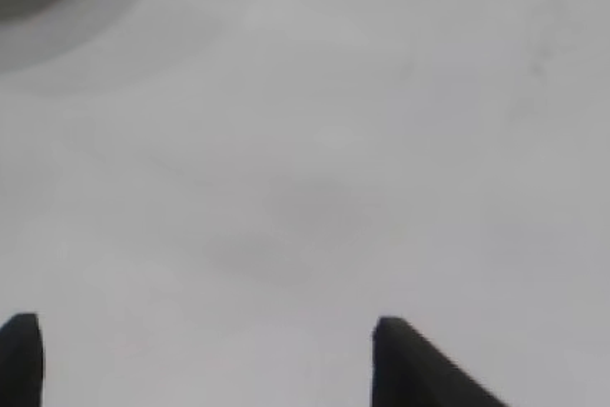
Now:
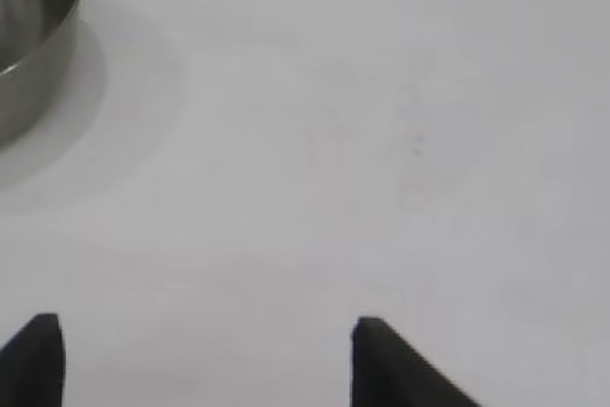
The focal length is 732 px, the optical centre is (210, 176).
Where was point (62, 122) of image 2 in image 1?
out of view
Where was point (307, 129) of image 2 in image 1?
[408, 19]
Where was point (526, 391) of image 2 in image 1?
out of view
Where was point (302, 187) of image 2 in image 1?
[394, 96]
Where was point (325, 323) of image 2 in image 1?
[401, 270]
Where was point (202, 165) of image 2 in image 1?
[278, 55]
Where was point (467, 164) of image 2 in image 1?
[597, 86]
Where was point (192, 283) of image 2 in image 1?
[254, 203]
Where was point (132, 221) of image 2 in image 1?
[191, 118]
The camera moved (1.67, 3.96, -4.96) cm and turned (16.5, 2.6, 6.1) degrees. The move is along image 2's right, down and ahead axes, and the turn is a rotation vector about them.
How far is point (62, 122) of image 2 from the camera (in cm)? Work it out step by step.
Match in image 1: out of view, so can't triangulate
Depth ≈ 36.4 cm
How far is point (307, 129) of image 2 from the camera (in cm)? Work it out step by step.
Match in image 1: (408, 19)
Lens distortion: small
With the camera's turn undone = (408, 19) rotated by (-16.5, -2.6, -6.1) degrees = (362, 215)
Shift in y = 215 - 129 = 86 px
Pixels from centre = 215 - 176 = 39 px
Depth = (focal length · move down - pixels from centre · move ahead) / shift = (732 · 3.96 - 39 · (-4.96)) / 86 = (2898.72 - (-193.44)) / 86 = 3092.16 / 86 = 36.0 cm
